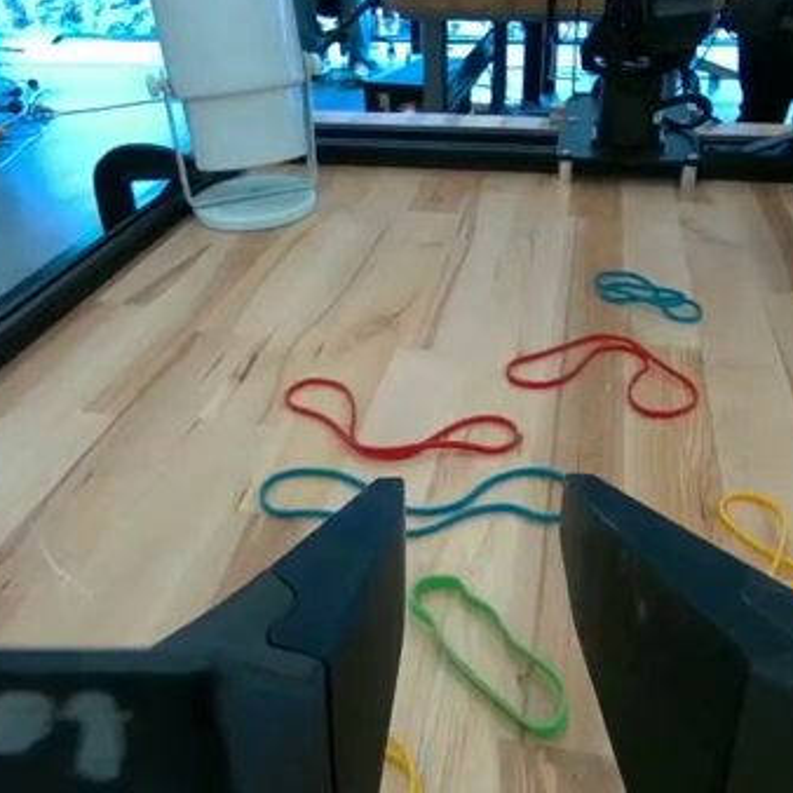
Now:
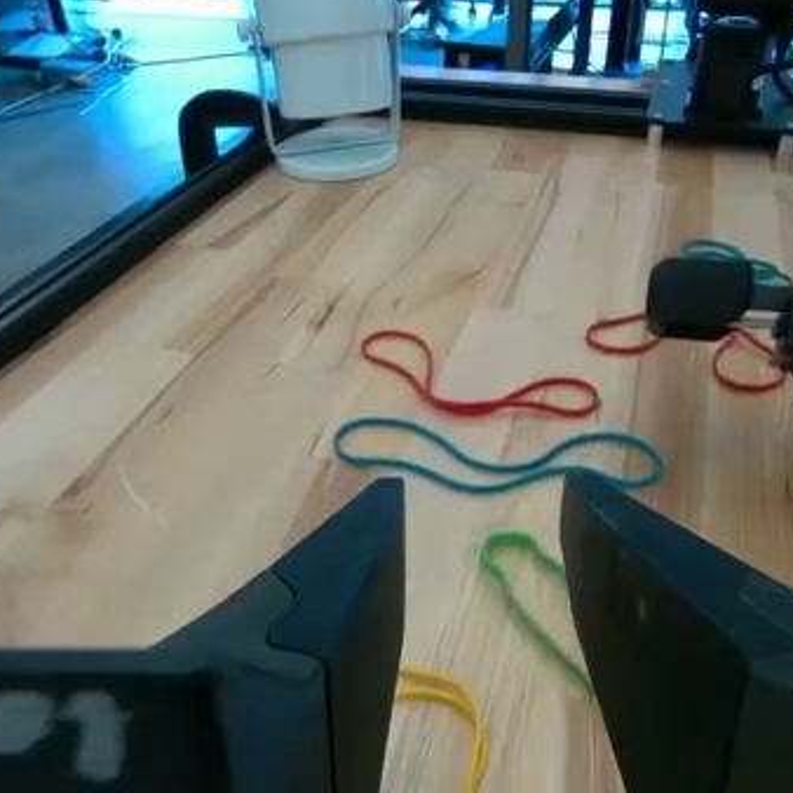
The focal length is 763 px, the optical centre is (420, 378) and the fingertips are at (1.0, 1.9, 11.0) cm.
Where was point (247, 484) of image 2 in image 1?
[172, 546]
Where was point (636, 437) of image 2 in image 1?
[558, 470]
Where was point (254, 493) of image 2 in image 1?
[180, 555]
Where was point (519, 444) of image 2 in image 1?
[444, 485]
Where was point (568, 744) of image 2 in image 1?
[502, 784]
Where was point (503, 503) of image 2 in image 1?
[430, 545]
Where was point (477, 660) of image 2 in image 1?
[409, 706]
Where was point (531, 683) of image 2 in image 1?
[464, 726]
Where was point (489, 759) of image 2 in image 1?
out of view
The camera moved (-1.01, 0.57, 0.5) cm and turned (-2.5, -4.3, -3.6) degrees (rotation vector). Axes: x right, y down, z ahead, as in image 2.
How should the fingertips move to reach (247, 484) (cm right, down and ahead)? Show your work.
Same point in image 1: (172, 546)
Lens distortion: small
Corrected for the turn = (172, 546) rotated by (2.5, 4.3, 3.6) degrees = (227, 495)
Parallax in x = 227 - 247 = -20 px
Pixels from centre = 227 - 420 = -193 px
Depth = (focal length * move right - pixels from centre * move ahead) / parallax = (763 * (-1.01) - (-193) * 0.5) / (-20) = (-770.63 - (-96.5)) / (-20) = -674.13 / (-20) = 33.7 cm
Right of the camera = (x - centre x) * depth / focal length = (247 - 420) * 33.7 / 763 = -7.6 cm
Down from the camera = (y - centre y) * depth / focal length = (484 - 378) * 33.7 / 763 = 4.7 cm
Offset = (right, down, depth) - fingertips = (-7.6, 4.7, 33.7) - (1.0, 1.9, 11.0) = (-8.6, 2.8, 22.7) cm
Would the fingertips close on that exact spot? no
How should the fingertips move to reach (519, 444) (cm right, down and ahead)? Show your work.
Same point in image 1: (444, 485)
Lens distortion: small
Corrected for the turn = (444, 485) rotated by (2.5, 4.3, 3.6) degrees = (496, 455)
Parallax in x = 496 - 519 = -23 px
Pixels from centre = 496 - 420 = 76 px
Depth = (focal length * move right - pixels from centre * move ahead) / parallax = (763 * (-1.01) - 76 * 0.5) / (-23) = (-770.63 - 38) / (-23) = -808.63 / (-23) = 35.2 cm
Right of the camera = (x - centre x) * depth / focal length = (519 - 420) * 35.2 / 763 = 4.6 cm
Down from the camera = (y - centre y) * depth / focal length = (444 - 378) * 35.2 / 763 = 3.0 cm
Offset = (right, down, depth) - fingertips = (4.6, 3.0, 35.2) - (1.0, 1.9, 11.0) = (3.6, 1.1, 24.2) cm
Would the fingertips close on that exact spot? no
